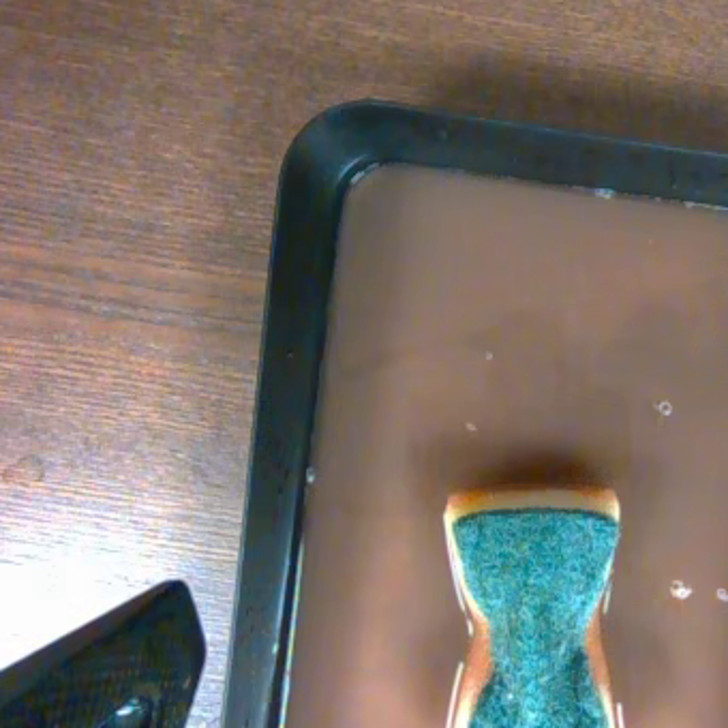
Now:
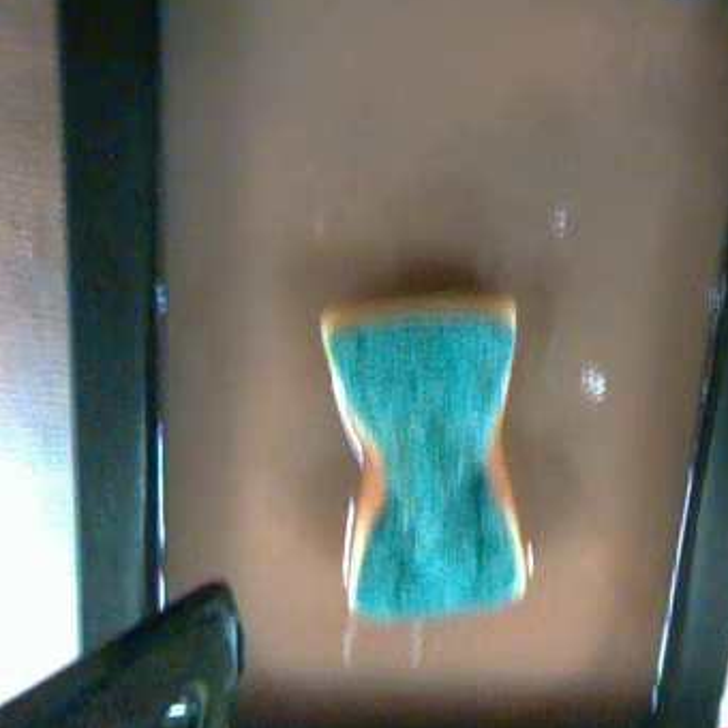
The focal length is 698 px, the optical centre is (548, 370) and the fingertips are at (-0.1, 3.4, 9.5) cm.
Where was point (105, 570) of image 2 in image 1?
[242, 722]
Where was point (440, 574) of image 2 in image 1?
out of view
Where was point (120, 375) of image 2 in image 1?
[275, 536]
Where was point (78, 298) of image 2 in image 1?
[254, 465]
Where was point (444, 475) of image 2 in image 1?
[547, 655]
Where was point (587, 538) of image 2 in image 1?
[679, 726]
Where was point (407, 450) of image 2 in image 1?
[516, 629]
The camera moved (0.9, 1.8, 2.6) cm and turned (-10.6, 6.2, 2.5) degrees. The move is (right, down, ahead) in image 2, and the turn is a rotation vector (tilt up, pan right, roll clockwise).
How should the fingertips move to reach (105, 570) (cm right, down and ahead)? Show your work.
Match in image 1: (242, 722)
Lens distortion: small
With the camera's turn undone = (242, 722) rotated by (10.6, -6.2, -2.5) degrees = (187, 600)
Disparity in x = 187 - 105 = 82 px
Pixels from centre = 187 - 548 = -361 px
Depth = (focal length × move right - pixels from centre × move ahead) / disparity = (698 × 0.9 - (-361) × 2.6) / 82 = (628.2 - (-938.6)) / 82 = 1566.8 / 82 = 19.1 cm
Right of the camera ≈ -12.3 cm
Down from the camera ≈ 5.6 cm
From the fingertips = (right, down, depth) - fingertips = (-12.3, 5.6, 19.1) - (-0.1, 3.4, 9.5) = (-12.2, 2.2, 9.6) cm
Between the fingers? no
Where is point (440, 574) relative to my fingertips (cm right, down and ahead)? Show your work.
Match in image 1: out of view, so can't triangulate
Depth ≈ 20.1 cm
Right of the camera = (x - centre x) × depth / focal length = (440 - 548) × 20.1 / 698 = -3.1 cm
Down from the camera = (y - centre y) × depth / focal length = (574 - 370) × 20.1 / 698 = 5.9 cm
From the fingertips = (right, down, depth) - fingertips = (-3.1, 5.9, 20.1) - (-0.1, 3.4, 9.5) = (-3.0, 2.5, 10.6) cm
Between the fingers? no
